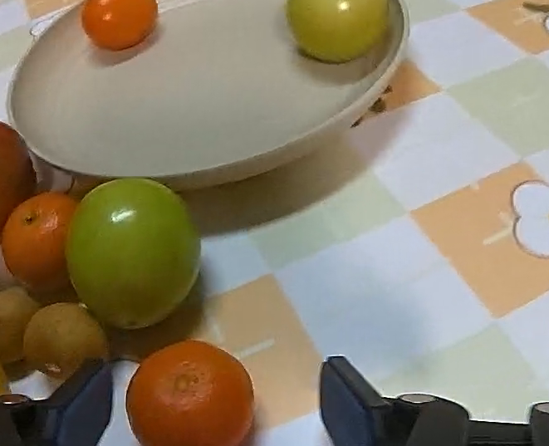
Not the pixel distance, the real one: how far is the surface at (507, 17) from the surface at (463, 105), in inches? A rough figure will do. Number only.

3

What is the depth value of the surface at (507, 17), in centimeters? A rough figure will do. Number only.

31

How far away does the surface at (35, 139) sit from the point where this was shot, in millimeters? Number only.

268

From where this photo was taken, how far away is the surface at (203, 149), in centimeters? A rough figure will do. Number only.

27

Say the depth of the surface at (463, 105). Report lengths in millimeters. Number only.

264

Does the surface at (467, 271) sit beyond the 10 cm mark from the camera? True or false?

True

